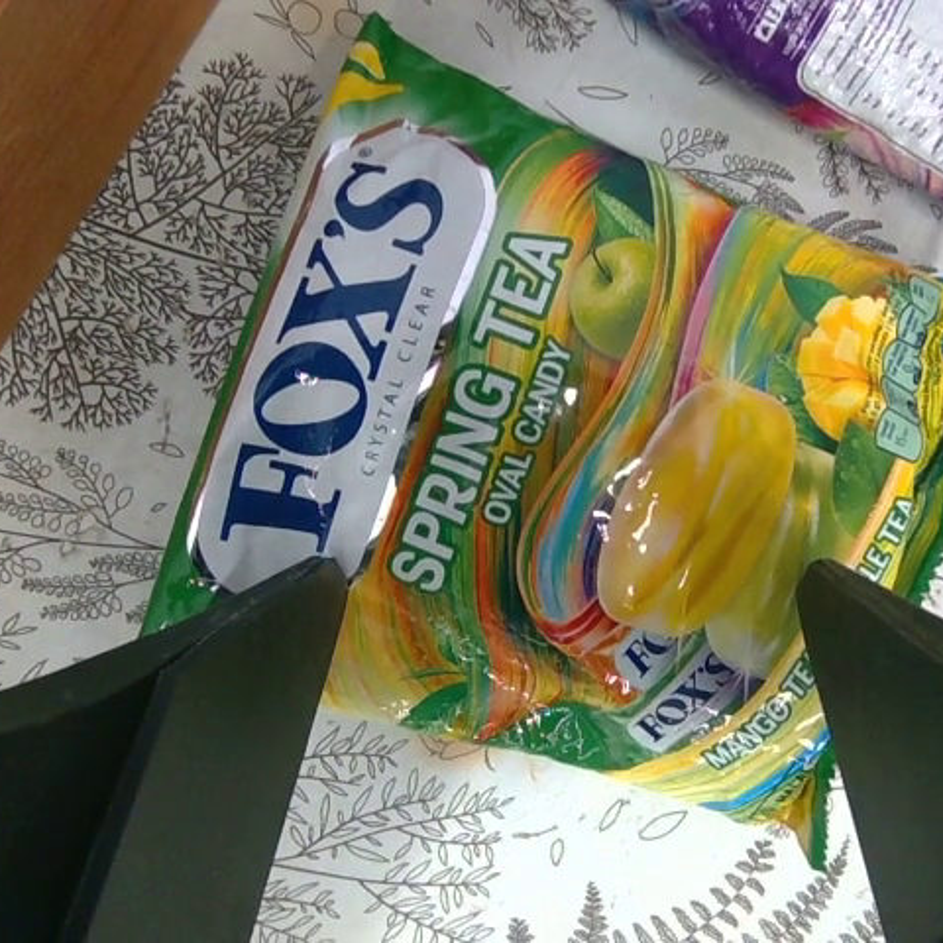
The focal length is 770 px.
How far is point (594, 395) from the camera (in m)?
0.141
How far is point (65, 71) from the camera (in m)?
0.122
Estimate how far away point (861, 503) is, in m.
0.153
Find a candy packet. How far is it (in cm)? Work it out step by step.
Pixel: (572, 401)
Edges: (248, 318), (920, 588)
Size in pixels = sqrt((920 - 248)**2 + (588 - 318)**2) = 724 px
True size ~ 14.2 cm
Distance from the camera = focal length * true size / size in pixels = 770 * 14.2 / 724 = 15.1 cm
